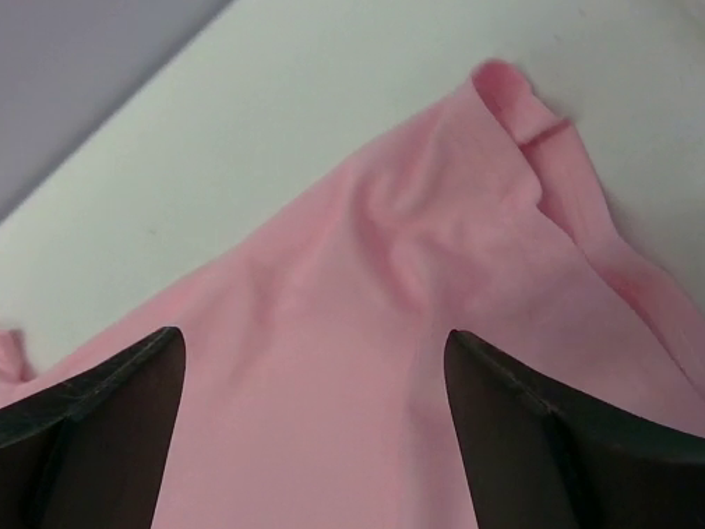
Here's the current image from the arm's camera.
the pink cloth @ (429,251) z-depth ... 25.8 cm
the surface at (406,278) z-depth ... 26.1 cm
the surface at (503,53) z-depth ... 25.1 cm
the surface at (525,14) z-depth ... 24.8 cm
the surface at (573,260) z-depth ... 23.1 cm
